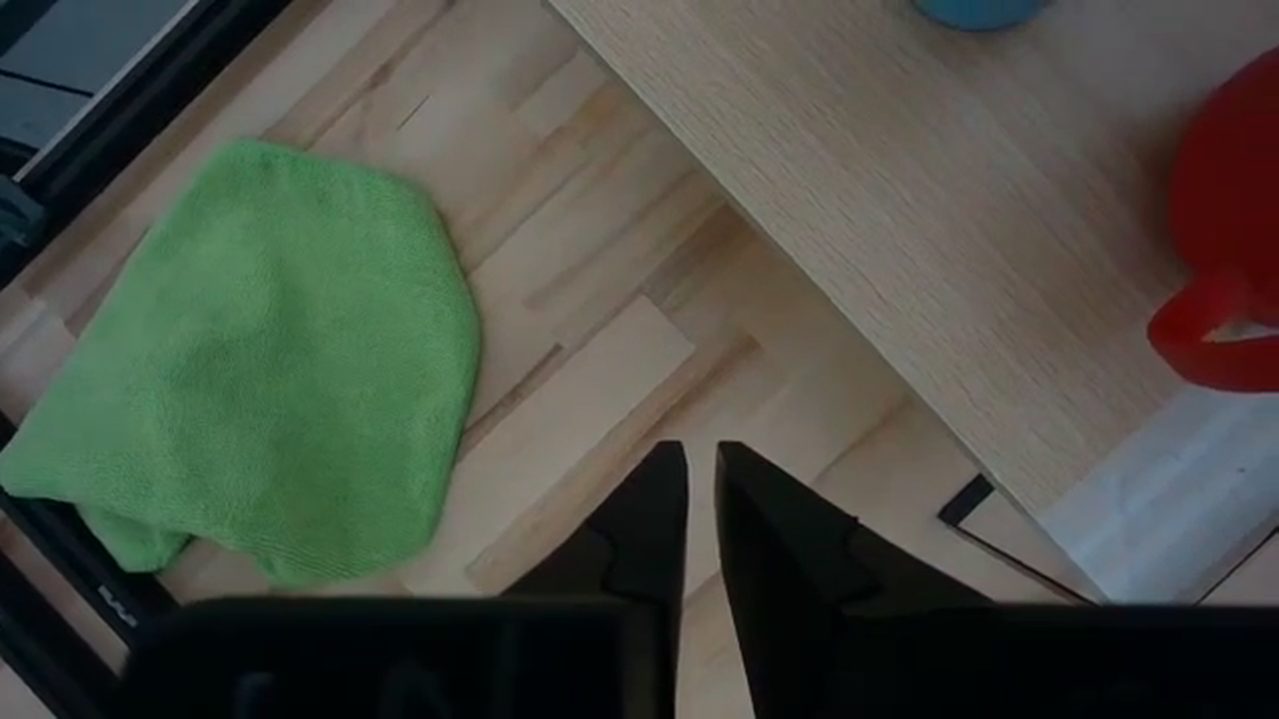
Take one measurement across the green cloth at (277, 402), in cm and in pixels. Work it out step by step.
Actual span ≈ 22.6 cm
Edges: (183, 546), (416, 191)
Span in pixels = √((416 − 183)² + (546 − 191)²) = 425 px
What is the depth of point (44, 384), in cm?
35.8
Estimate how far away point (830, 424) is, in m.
0.341
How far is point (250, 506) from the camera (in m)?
0.295
